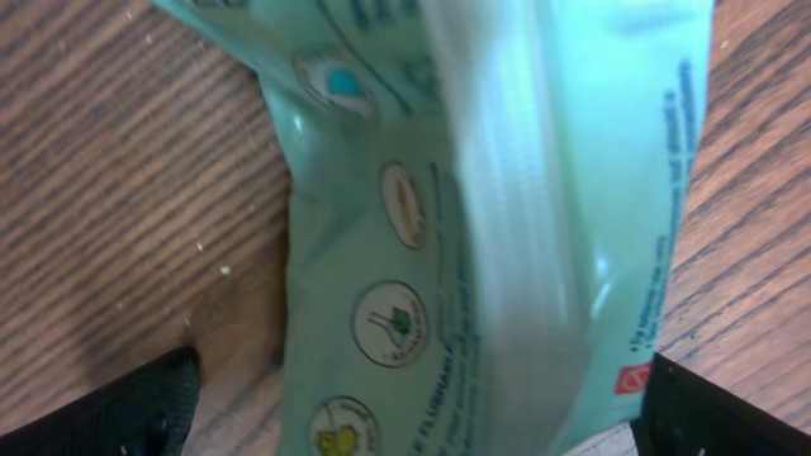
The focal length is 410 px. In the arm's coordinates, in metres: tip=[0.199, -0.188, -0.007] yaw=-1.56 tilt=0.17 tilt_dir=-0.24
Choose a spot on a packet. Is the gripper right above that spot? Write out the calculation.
Packet: at (491, 183)
Where the gripper would land: (401, 363)
Error right in the image ≈ 0.007 m
Error up in the image ≈ 0.053 m
Image right, in the arm's axes = (cos(yaw), sin(yaw)) = (cos(-1.56), sin(-1.56)) = (0.011, -1.000)
Image up, in the arm's axes = (-sin(yaw), cos(yaw)) = (1.000, 0.011)
Move = error right * image right + error up * image up = 0.007 * (0.011, -1.000) + 0.053 * (1.000, 0.011) = (0.053, -0.006) m
Target = tip + move = (0.199, -0.188) + (0.053, -0.006) = (0.252, -0.194) m
Length of the move = sqrt(0.053^2 + (-0.006)^2) = 0.053 m
Lined up (within 0.02 m)? 0.053 >= 0.02, so no
